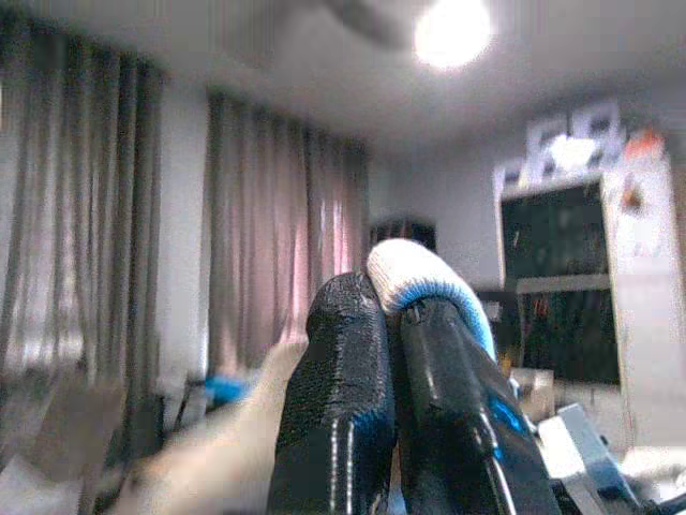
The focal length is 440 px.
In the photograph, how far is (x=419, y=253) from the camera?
94 millimetres

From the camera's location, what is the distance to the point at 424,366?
68 millimetres

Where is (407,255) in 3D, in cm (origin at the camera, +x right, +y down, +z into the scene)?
(1.3, 0.0, 9.1)

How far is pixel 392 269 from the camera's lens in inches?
3.52

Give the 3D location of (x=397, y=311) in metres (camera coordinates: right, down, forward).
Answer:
(0.009, 0.010, 0.081)

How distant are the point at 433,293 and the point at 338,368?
2.5 centimetres

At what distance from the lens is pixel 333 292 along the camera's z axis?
8.6 cm

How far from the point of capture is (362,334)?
0.072 m

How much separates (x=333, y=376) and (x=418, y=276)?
0.030 metres

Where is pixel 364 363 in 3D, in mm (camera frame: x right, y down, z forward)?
(3, 16, 66)

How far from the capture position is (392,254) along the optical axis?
3.68 inches

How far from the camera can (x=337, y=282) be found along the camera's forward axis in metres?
0.090

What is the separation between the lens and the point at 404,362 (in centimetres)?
7.4

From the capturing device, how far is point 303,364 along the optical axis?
2.61 inches
